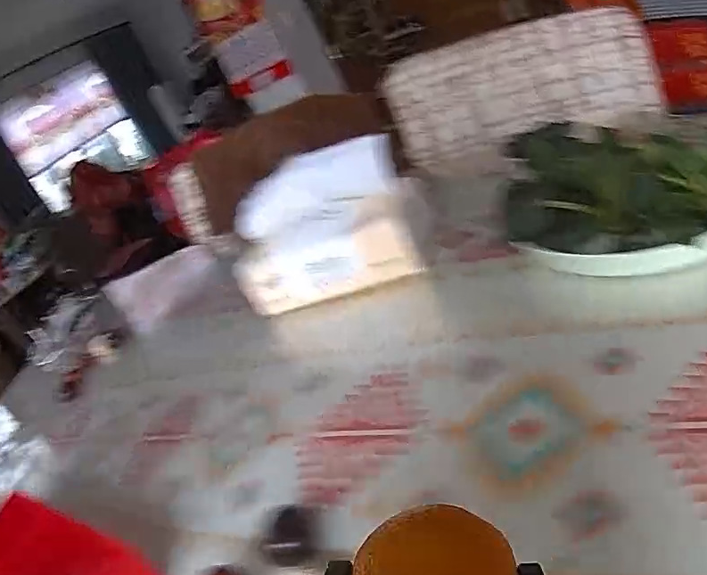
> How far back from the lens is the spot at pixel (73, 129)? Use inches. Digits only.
225.7
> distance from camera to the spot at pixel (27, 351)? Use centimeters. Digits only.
396.3
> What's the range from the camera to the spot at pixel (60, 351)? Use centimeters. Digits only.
83.4
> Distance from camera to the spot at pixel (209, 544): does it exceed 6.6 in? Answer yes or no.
Yes
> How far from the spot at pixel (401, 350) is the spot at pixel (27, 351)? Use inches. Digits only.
179.5
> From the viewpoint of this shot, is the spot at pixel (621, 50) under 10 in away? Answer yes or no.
No
